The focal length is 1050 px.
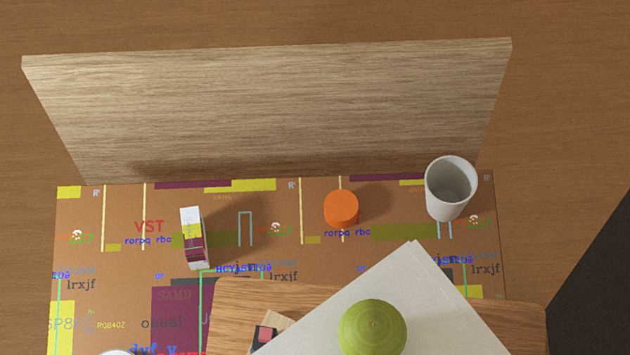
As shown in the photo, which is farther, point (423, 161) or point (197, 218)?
point (423, 161)

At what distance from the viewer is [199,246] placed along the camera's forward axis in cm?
156.4

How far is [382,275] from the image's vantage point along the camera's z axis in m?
1.240

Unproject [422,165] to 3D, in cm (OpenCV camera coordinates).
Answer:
(19.9, -2.1, 193.6)

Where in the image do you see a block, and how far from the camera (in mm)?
(265, 334), 1478 mm

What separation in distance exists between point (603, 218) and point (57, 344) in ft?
5.034

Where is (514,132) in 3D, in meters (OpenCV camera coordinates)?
(0.518, -0.116, 2.731)

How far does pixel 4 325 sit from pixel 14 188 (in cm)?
35.9

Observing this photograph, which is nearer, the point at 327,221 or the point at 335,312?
the point at 335,312

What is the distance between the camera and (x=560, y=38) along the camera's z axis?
9.310ft

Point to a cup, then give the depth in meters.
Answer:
(448, 187), 1.667 meters

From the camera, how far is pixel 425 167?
1.945m

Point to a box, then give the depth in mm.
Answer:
(195,239), 1569 mm

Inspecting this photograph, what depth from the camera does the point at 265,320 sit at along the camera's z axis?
1.573m

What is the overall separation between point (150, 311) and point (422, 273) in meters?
0.539

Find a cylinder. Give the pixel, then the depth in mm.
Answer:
[341,208], 1634 mm

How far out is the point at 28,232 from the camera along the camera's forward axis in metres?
2.642

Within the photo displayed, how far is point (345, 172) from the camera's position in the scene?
6.397ft

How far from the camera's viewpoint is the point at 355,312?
1.157 metres

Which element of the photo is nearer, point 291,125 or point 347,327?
point 347,327

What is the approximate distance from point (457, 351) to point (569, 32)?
1.823 meters
